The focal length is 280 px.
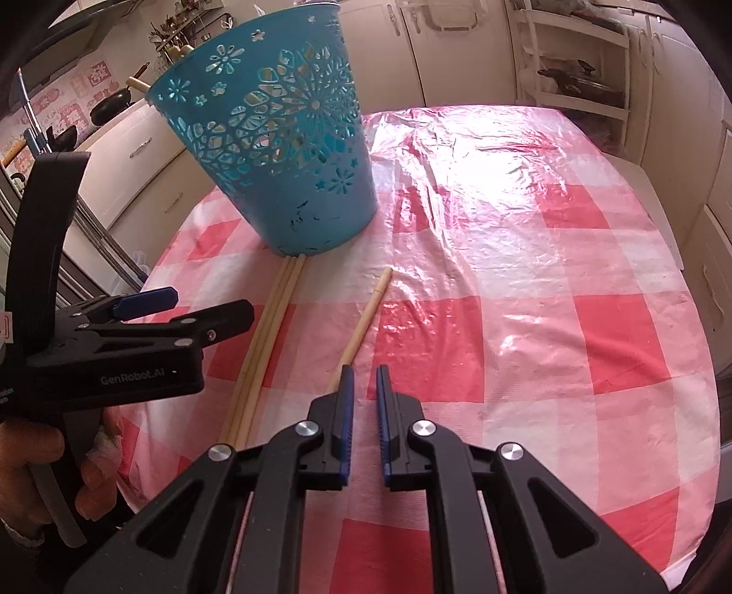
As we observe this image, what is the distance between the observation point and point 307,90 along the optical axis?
4.31 inches

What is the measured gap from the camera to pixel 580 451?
0.080m

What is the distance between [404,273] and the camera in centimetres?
16.6

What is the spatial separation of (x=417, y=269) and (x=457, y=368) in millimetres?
67

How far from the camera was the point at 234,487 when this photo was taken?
61mm

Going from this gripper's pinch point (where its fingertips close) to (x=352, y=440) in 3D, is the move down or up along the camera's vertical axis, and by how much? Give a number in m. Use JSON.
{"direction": "down", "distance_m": 0.024}

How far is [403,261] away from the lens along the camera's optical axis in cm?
17.1

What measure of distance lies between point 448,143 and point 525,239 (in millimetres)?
156

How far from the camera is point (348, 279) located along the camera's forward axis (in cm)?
17.5

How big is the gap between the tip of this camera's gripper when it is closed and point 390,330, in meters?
0.031

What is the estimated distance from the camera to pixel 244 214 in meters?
0.173

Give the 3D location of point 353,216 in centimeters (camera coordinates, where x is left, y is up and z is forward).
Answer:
(0.9, 6.1, 18.6)

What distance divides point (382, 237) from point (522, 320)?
0.351ft

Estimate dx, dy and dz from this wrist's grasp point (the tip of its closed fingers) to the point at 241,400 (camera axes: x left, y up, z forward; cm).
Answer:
(7.2, -1.7, 1.3)

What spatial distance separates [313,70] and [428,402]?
0.559 ft

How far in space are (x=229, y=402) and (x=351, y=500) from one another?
9.0 centimetres

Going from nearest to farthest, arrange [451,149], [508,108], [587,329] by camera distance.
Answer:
[587,329], [451,149], [508,108]

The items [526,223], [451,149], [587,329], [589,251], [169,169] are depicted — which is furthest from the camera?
[169,169]

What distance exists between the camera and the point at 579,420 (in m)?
0.088

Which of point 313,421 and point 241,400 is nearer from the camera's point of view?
point 313,421

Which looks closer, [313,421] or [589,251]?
[313,421]

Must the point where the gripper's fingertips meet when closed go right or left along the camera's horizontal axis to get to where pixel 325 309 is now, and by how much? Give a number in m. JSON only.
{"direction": "left", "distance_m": 0.025}

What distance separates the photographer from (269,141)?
12.2 cm

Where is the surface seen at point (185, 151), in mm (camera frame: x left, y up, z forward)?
(887, 760, 1021)

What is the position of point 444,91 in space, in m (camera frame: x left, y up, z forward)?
(-0.293, 0.802, 0.799)

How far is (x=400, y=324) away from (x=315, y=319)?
0.164ft

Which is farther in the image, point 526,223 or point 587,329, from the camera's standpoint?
point 526,223
